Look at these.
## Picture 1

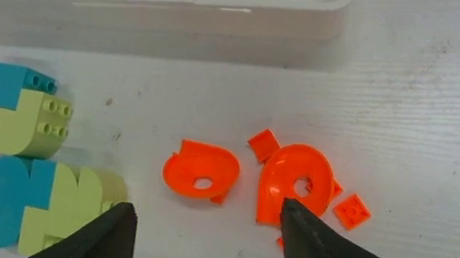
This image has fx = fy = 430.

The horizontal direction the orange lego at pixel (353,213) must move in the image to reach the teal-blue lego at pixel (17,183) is left.
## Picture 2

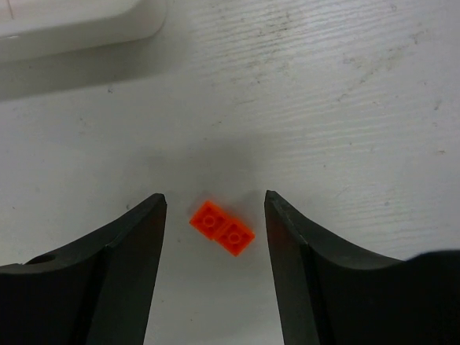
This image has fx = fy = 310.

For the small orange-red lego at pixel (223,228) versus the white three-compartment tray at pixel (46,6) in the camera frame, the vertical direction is down.
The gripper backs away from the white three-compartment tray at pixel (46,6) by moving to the right.
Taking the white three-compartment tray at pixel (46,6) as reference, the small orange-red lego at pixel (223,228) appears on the right side in the photo.
